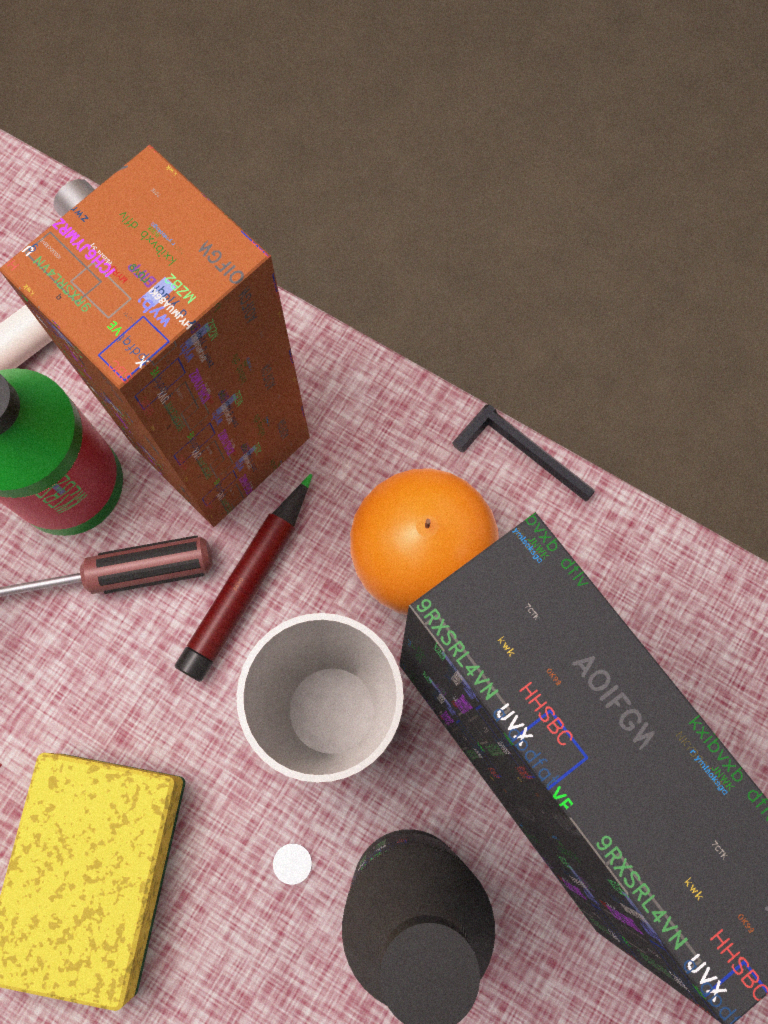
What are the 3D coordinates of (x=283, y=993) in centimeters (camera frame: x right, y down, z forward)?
(-5.2, 24.7, 50.3)

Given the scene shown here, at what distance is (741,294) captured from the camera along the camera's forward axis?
1379 mm

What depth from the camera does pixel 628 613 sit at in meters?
0.554

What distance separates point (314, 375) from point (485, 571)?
27.0 centimetres

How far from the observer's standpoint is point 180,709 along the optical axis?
21.26 inches

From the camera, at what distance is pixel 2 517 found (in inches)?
22.36

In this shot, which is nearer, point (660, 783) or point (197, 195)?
point (660, 783)

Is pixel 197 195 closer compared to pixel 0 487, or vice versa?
pixel 197 195

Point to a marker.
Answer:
[241, 586]

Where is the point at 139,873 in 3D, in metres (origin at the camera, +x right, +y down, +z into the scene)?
(-0.121, 0.179, 0.487)

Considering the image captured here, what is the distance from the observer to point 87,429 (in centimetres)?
50.7

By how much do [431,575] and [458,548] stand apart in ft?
0.063

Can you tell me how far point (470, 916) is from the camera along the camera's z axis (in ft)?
1.174

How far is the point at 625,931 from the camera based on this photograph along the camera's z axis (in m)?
0.397

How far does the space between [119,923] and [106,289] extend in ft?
1.007

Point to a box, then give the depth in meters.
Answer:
(171, 330), 0.367 meters

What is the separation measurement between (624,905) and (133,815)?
10.09 inches

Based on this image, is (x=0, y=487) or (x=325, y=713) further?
(x=325, y=713)

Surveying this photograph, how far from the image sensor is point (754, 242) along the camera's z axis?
4.592 feet
